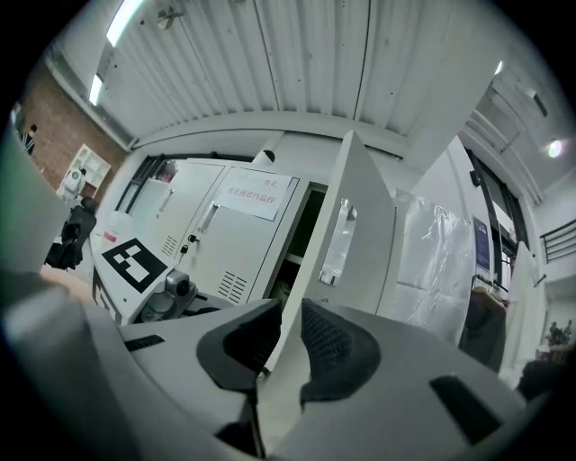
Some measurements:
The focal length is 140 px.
depth reading for the paper notice at (252, 194):
37.7 centimetres.
measured depth of pixel (205, 206):
38.9 centimetres.
Distance (pixel (188, 135), pixel (321, 143)):
193.2 centimetres.
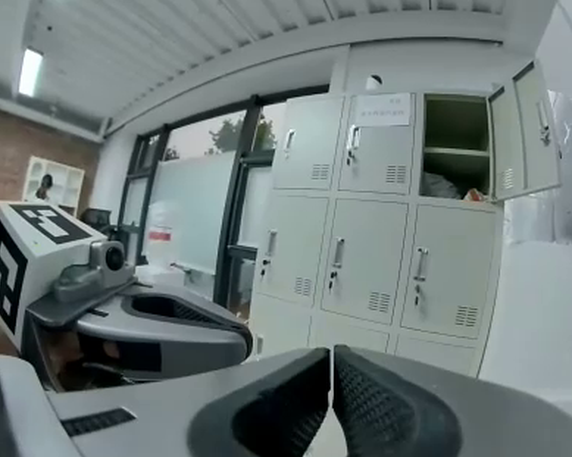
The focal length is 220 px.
depth reading for the handle at (421, 259):
61.3 centimetres.
measured depth of pixel (253, 256):
197.4 centimetres.
Distance (pixel (274, 203), the handle at (421, 259)):
59.9 centimetres.
